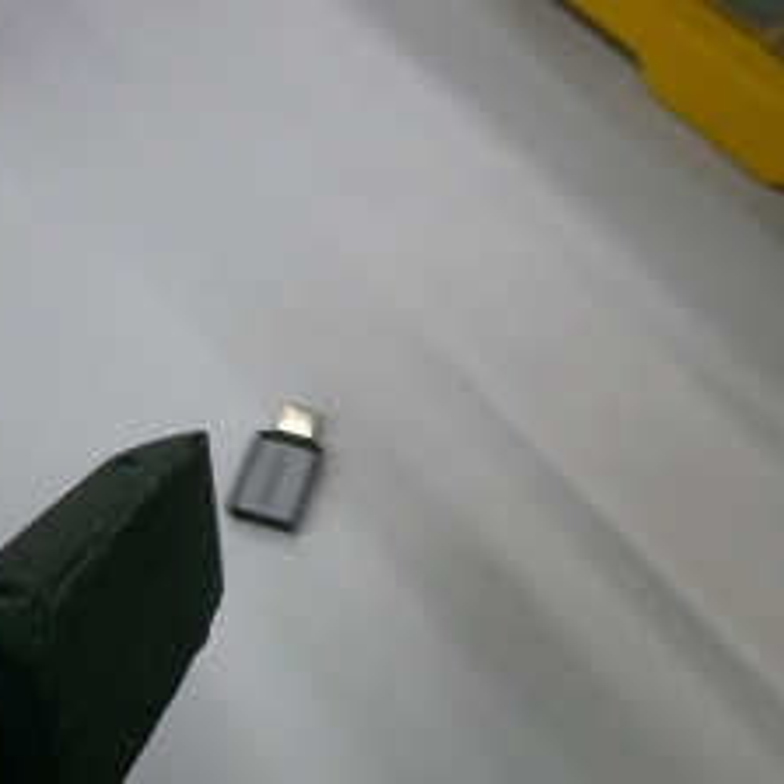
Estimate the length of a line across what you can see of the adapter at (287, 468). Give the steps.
Actual size ~ 1.5 cm
Edge pixels: (246, 454), (315, 478)
Size in the image = sqrt((315 - 246)**2 + (478 - 454)**2) = 73 px
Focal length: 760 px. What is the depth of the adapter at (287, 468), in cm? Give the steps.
Depth = focal length * actual size / size in the image = 760 * 1.5 / 73 = 15.6 cm
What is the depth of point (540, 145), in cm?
21.7
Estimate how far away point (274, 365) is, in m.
0.171
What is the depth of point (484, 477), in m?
0.164
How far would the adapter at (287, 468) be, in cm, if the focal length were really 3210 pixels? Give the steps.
Depth = focal length * actual size / size in the image = 3210 * 1.5 / 73 = 66.0 cm
